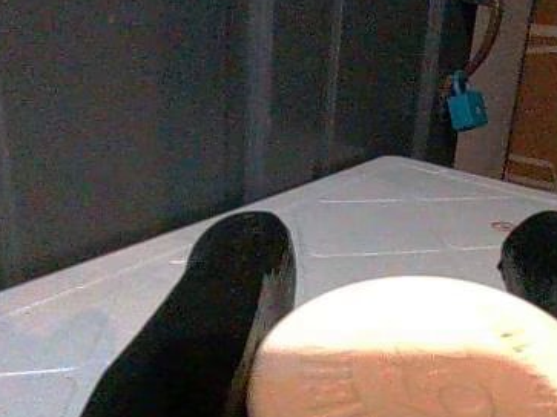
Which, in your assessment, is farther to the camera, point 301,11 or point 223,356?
point 301,11

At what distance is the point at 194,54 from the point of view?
45.0 centimetres

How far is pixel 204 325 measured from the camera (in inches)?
2.75

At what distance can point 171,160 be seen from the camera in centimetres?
45.5

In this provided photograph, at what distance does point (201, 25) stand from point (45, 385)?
269 millimetres

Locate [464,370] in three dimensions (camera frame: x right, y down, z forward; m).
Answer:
(0.020, 0.017, 0.065)

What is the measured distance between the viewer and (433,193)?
1.849 ft

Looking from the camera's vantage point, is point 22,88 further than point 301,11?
No

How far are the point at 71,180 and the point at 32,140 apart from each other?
0.118 feet

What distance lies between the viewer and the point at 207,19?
452 mm

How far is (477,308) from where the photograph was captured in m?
0.07

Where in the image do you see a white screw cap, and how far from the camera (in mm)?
(433, 411), 61 mm

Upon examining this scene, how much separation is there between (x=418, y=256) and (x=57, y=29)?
0.878 ft

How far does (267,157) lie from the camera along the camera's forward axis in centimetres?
54.1

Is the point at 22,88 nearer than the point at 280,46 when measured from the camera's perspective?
Yes

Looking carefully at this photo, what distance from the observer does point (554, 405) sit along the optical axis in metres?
0.06

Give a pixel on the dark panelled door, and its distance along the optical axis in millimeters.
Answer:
[94,69], 387 millimeters

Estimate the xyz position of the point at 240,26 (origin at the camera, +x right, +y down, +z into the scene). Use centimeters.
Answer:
(-2.8, -14.0, 48.2)
